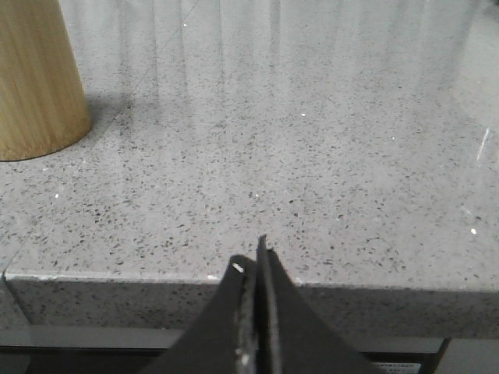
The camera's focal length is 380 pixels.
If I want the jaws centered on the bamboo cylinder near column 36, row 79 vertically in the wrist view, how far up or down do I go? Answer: 45 millimeters up
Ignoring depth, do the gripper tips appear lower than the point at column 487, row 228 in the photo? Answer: yes
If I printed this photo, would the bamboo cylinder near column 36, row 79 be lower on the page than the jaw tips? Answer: no
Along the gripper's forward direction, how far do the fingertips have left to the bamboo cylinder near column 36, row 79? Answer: 142 millimeters
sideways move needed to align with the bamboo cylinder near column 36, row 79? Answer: 132 millimeters to the left
